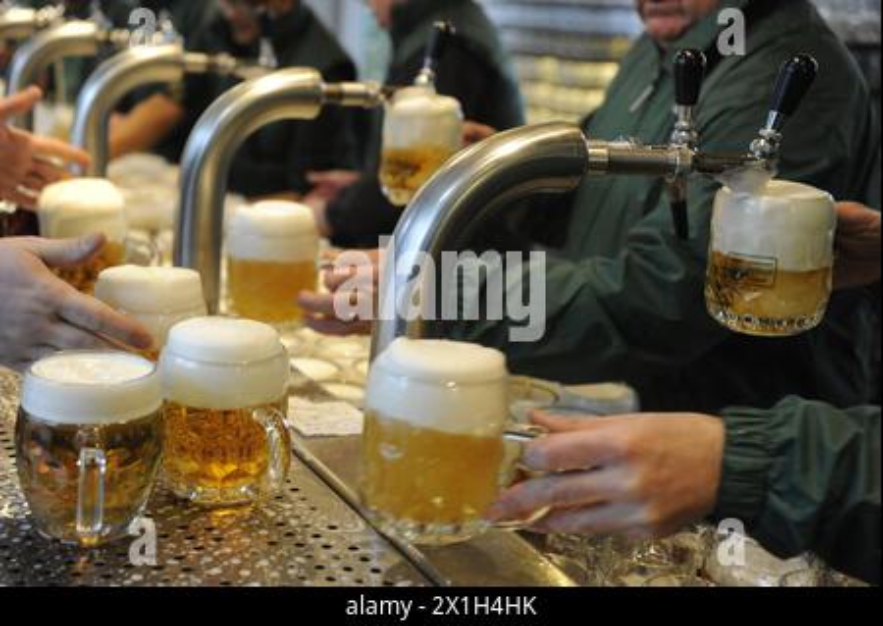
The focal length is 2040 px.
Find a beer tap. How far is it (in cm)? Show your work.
Position in the image: (548, 173)
Endpoints: (383, 267), (815, 71)
Size in the image = sqrt((815 - 383)**2 + (267 - 71)**2) = 474 px
Physical size ~ 38.8 cm
Distance from the camera = focal length * physical size / size in the image = 2040 * 38.8 / 474 = 167.0 cm
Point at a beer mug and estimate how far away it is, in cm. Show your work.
Position in the image: (438, 440)
Endpoints: (432, 544), (442, 342)
Size in the image = sqrt((442 - 432)**2 + (544 - 342)**2) = 202 px
Physical size ~ 15.3 cm
Distance from the camera = focal length * physical size / size in the image = 2040 * 15.3 / 202 = 154.5 cm
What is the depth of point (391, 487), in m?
1.557
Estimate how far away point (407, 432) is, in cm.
153.5
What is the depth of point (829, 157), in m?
2.310
